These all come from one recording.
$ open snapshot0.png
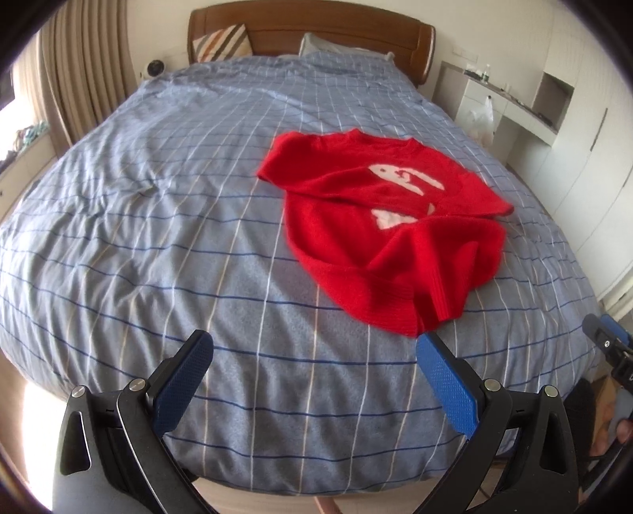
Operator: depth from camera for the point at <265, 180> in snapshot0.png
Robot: It's 32.6 centimeters away.
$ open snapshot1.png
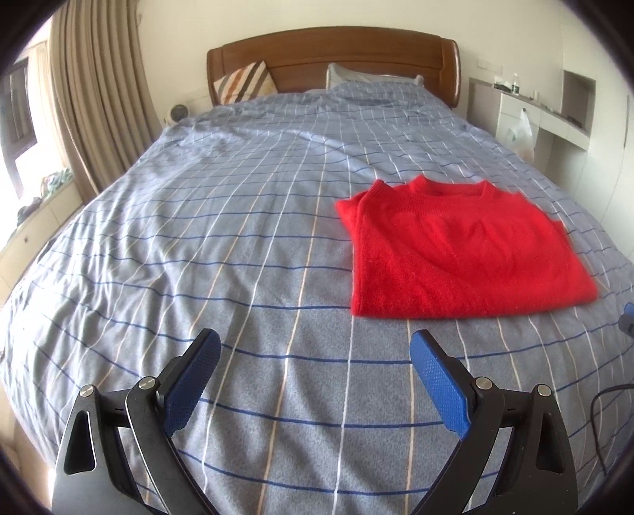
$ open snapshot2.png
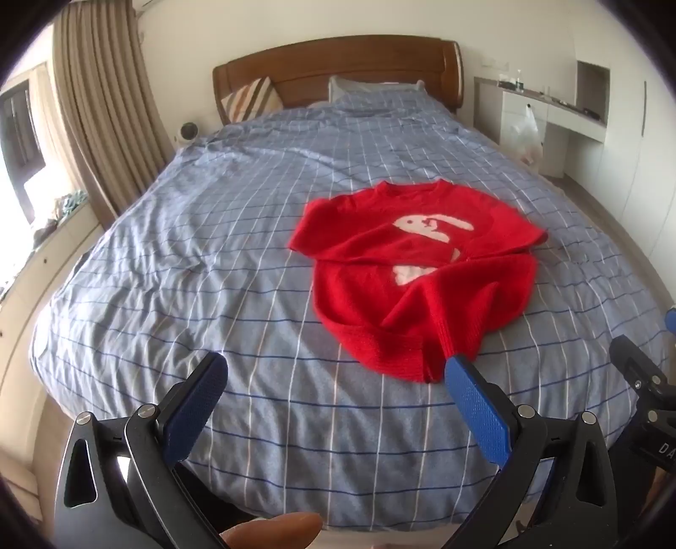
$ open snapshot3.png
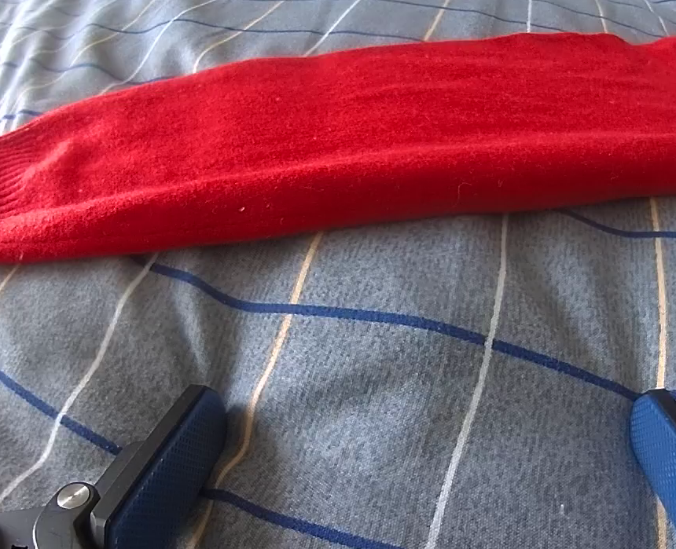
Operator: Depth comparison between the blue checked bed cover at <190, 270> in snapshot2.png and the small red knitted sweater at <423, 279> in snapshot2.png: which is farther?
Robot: The farther one is the blue checked bed cover.
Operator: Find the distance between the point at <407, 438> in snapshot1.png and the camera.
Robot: It's roughly 12.5 centimeters from the lens.
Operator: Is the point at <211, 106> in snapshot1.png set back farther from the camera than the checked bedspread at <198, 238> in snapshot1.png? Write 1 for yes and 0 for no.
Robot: 1
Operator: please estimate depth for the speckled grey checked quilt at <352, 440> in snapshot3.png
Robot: The camera is 8.5 centimeters from the speckled grey checked quilt at <352, 440> in snapshot3.png.
